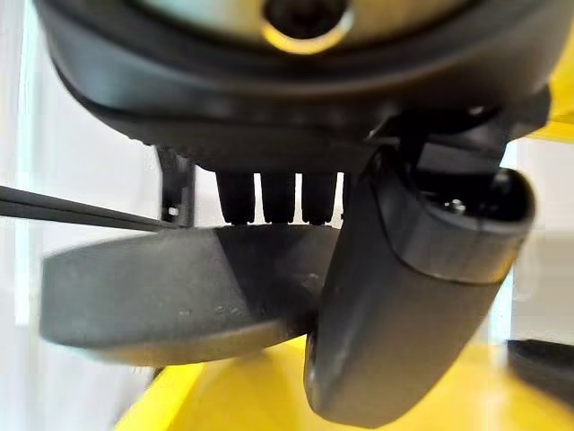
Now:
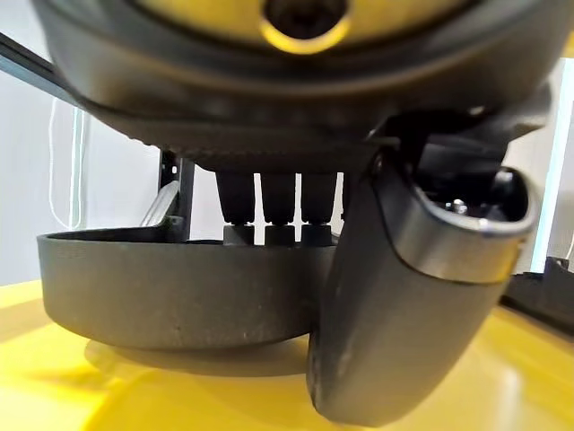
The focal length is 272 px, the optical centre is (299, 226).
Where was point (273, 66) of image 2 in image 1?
on the gripper
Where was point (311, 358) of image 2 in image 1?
on the gripper
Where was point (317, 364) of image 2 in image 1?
on the gripper
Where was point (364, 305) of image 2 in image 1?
on the gripper
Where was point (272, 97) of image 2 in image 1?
on the gripper
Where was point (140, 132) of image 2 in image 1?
on the gripper
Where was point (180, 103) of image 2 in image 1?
on the gripper
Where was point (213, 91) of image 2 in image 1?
on the gripper
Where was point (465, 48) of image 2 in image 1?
on the gripper
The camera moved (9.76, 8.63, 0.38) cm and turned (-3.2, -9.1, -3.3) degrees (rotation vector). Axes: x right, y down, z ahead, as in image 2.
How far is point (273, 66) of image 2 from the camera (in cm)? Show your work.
Same point in image 1: it moves with the camera, so can't triangulate
Depth ~ 4.8 cm
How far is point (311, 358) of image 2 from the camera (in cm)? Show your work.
Same point in image 1: it moves with the camera, so can't triangulate
Depth ~ 9.2 cm
